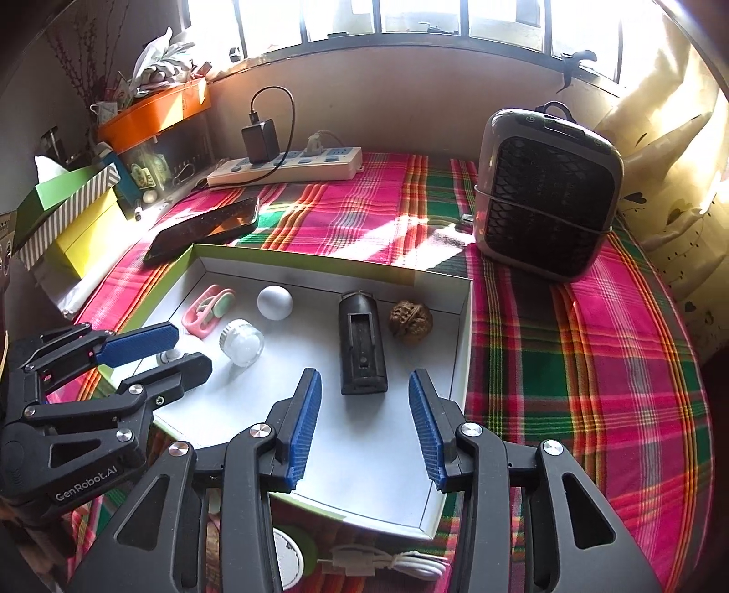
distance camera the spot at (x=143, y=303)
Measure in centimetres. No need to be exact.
Around 18 centimetres
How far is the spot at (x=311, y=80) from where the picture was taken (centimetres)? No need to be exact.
Around 38 centimetres
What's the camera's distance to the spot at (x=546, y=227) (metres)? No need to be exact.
Around 0.17 metres
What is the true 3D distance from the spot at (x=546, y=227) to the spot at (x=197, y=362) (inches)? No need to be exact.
Around 10 inches
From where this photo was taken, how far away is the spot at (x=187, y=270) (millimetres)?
Around 223 millimetres
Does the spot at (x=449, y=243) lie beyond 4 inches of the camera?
Yep
